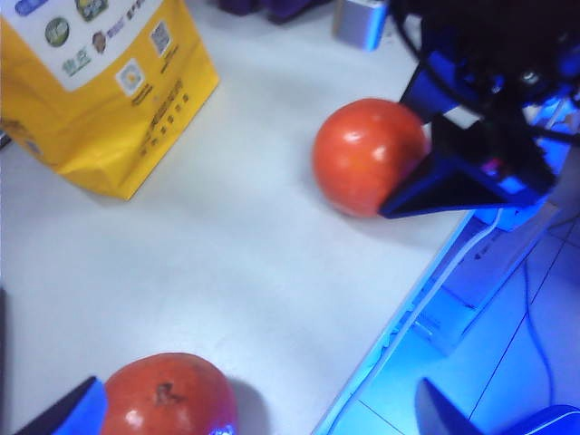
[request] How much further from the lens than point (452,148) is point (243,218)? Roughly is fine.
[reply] Roughly 133 millimeters
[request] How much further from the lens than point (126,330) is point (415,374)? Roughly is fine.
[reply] Roughly 573 millimeters
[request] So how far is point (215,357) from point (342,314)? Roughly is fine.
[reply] Roughly 86 millimeters
